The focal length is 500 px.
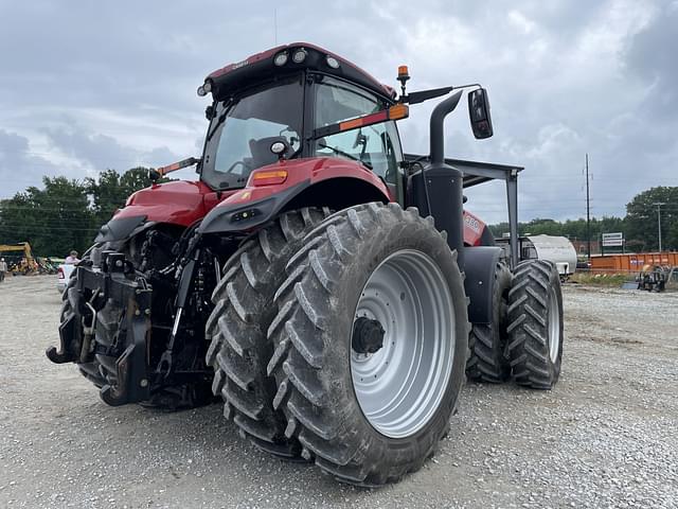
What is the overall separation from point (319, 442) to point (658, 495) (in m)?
1.74

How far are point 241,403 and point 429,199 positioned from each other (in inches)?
95.5

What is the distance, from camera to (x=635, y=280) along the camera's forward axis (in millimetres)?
21859

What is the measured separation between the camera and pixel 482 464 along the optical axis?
111 inches

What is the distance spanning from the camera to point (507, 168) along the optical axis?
6.56m

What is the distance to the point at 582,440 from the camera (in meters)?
3.21

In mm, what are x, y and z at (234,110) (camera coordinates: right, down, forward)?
(-764, -1051, 3672)

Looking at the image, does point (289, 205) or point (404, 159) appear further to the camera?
point (404, 159)

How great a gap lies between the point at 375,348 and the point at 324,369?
1.90 ft

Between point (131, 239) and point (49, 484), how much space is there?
1537mm

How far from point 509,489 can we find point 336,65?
8.90ft

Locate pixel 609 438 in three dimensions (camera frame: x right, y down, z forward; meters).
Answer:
(1.76, 1.19, 3.25)

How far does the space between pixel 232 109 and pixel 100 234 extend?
1284mm

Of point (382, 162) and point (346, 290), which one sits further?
point (382, 162)

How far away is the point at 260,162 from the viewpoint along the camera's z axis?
3443 millimetres

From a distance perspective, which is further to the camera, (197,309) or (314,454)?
(197,309)

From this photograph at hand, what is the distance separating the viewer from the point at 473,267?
437 cm

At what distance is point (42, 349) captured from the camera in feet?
22.6

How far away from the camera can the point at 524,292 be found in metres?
4.46

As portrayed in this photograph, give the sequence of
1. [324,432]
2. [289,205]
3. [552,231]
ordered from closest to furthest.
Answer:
[324,432]
[289,205]
[552,231]

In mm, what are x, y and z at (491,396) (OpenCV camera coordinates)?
(1259, 1171, 4152)

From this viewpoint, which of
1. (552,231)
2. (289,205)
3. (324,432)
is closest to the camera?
(324,432)

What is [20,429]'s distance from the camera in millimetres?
3484
